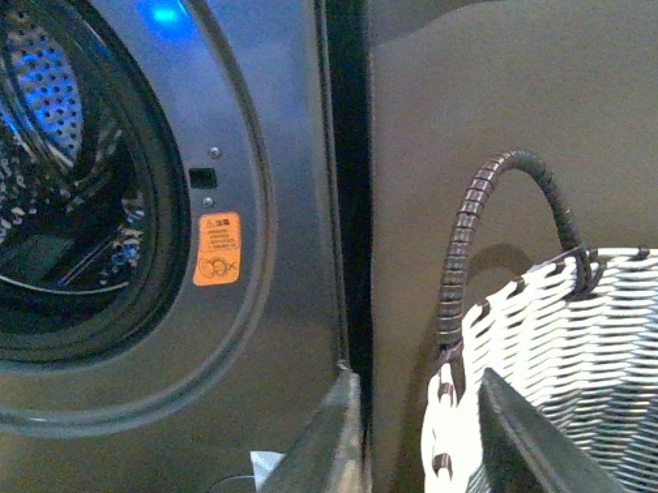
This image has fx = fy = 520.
1. Taking the spot at (287, 121) as the closer one, how much farther is the spot at (102, 410)?
16.1 centimeters
2. What is the distance between the camera and the spot at (626, 231)?
35.2 centimeters
3. what depth is the dark handle at
24.1 centimeters
